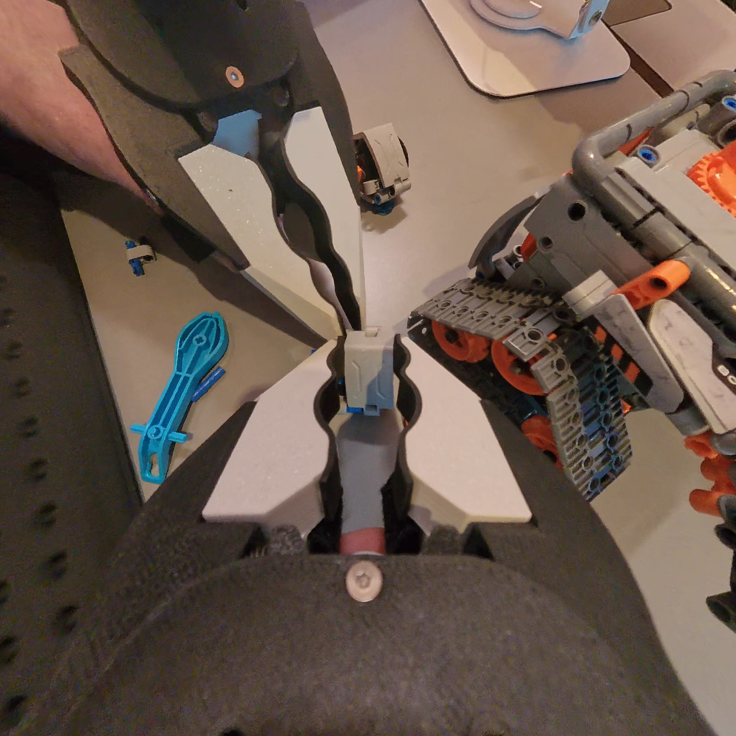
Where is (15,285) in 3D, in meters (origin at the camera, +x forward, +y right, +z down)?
(0.170, -0.194, -0.045)

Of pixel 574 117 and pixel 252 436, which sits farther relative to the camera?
pixel 574 117

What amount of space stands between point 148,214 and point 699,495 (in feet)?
1.039

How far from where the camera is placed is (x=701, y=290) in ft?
0.286

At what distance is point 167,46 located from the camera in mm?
98

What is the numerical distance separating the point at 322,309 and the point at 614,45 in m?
0.412

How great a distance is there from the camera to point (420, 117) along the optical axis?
0.258 m

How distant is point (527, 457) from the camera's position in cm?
7.6

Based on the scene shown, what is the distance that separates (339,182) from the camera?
0.141m

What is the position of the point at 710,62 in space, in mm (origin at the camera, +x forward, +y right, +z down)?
(307, 341, -304)

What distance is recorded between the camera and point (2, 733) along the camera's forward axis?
11.7 centimetres

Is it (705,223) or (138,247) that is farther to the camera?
(138,247)

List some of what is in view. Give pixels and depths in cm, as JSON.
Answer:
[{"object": "bare forearm", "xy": [48, 87], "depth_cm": 10.8}]

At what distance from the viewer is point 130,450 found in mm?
169

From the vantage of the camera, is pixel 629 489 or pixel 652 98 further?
pixel 652 98

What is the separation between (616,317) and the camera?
9.3 cm

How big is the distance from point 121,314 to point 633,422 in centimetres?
32.3

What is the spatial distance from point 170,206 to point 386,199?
0.148 meters
